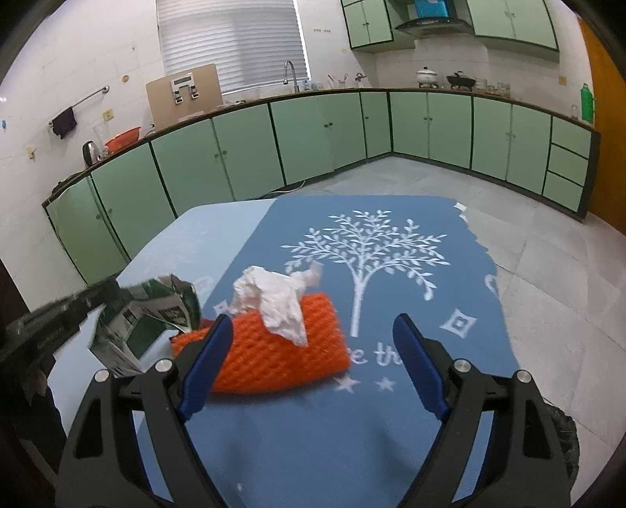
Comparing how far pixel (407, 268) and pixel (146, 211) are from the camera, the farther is pixel (146, 211).
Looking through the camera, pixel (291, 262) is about 29.2 cm away.
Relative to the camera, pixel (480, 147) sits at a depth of 151.2 cm.
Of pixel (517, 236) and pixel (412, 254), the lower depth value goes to pixel (412, 254).
